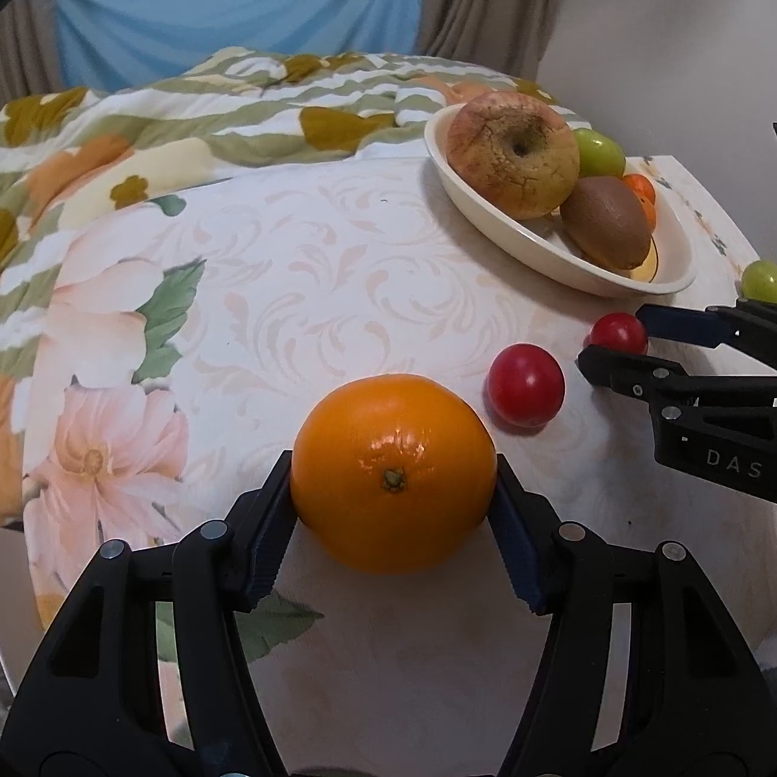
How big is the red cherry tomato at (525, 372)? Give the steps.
Actual size ~ 3.1 cm
Edges: (525, 343), (525, 427)
Size in pixels = 427 - 343 = 84 px
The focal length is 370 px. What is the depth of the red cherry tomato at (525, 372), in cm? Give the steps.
Depth = focal length * actual size / size in pixels = 370 * 3.1 / 84 = 13.7 cm
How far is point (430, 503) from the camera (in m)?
0.080
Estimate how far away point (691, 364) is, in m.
0.173
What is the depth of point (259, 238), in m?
0.174
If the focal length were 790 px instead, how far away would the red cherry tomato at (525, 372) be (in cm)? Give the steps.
Depth = focal length * actual size / size in pixels = 790 * 3.1 / 84 = 29.2 cm
